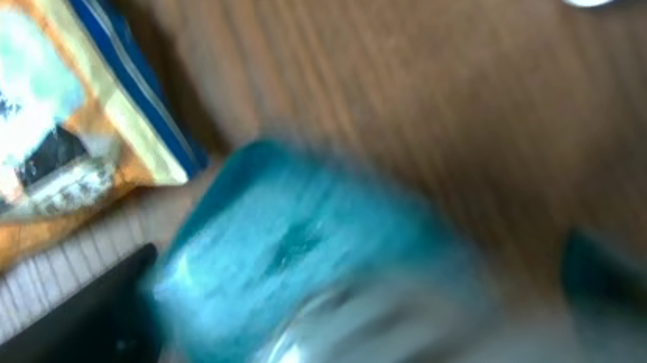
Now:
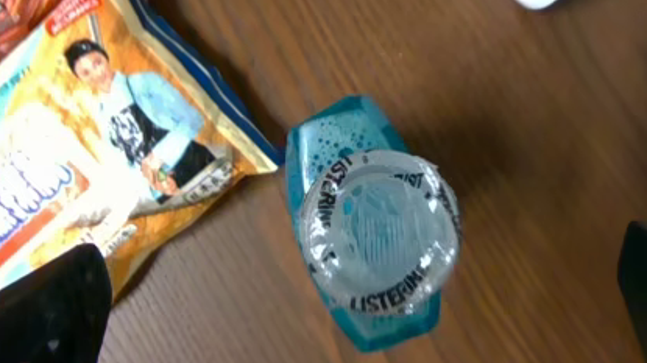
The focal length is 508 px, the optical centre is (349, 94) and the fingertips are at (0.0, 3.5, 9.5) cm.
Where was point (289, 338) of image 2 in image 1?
out of view
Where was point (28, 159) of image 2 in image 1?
out of view
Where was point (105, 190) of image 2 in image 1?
out of view
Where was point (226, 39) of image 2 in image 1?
out of view
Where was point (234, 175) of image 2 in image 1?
[117, 184]
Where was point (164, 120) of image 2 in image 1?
[20, 89]
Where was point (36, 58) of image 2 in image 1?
out of view
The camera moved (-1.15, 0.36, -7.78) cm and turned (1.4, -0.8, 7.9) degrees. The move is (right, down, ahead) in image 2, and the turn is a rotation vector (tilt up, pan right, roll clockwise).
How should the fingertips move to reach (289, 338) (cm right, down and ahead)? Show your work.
Match in image 1: out of view, so can't triangulate
Estimated depth ≈ 25.1 cm
Right of the camera = (x - centre x) × depth / focal length = (289 - 349) × 25.1 / 508 = -3.0 cm
Down from the camera = (y - centre y) × depth / focal length = (338 - 94) × 25.1 / 508 = 12.1 cm
From the fingertips = (right, down, depth) - fingertips = (-3.0, 12.1, 25.1) - (0.0, 3.5, 9.5) = (-3.0, 8.6, 15.6) cm
Between the fingers? no
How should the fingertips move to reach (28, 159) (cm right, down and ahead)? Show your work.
Match in image 1: out of view, so can't triangulate
Estimated depth ≈ 21.9 cm
Right of the camera ≈ -14.0 cm
Down from the camera ≈ 2.9 cm
From the fingertips = (right, down, depth) - fingertips = (-14.0, 2.9, 21.9) - (0.0, 3.5, 9.5) = (-14.0, -0.6, 12.4) cm
Between the fingers? no
